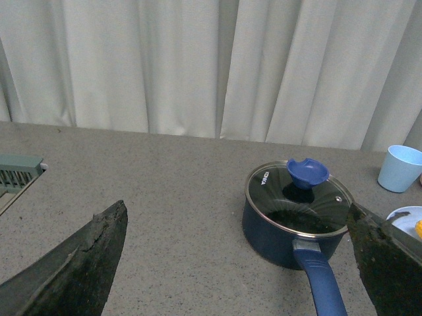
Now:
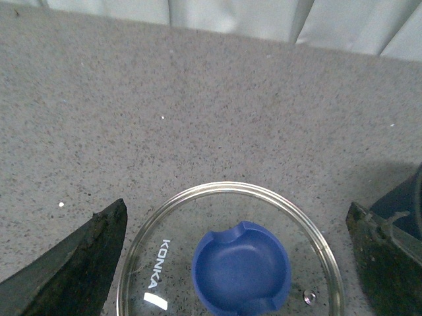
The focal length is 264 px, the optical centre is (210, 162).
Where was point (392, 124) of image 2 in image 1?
hidden
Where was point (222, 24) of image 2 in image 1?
[178, 131]
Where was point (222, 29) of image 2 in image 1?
[178, 134]
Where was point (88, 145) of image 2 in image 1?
[107, 189]
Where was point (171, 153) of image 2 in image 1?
[152, 190]
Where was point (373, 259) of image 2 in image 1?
on the gripper
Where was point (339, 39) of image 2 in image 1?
[241, 135]
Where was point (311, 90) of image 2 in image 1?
[226, 159]
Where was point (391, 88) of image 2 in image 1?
[269, 156]
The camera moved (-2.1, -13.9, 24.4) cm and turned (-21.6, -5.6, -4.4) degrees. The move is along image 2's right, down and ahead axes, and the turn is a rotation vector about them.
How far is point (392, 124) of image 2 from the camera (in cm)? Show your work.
In image 1: hidden, so can't triangulate
Depth ≈ 30.5 cm
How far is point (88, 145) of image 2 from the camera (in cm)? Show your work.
In image 1: (107, 189)
Lens distortion: small
With the camera's turn undone = (107, 189) rotated by (21.6, 5.6, 4.4) degrees = (135, 81)
Shift in y = 81 - 145 = -64 px
Pixels from centre = 81 - 162 = -81 px
Depth = (focal length × move down - pixels from centre × move ahead) / shift = (264 × (-13.9) - (-81) × 24.4) / (-64) = (-3669.6 - (-1976.4)) / (-64) = -1693.2 / (-64) = 26.5 cm
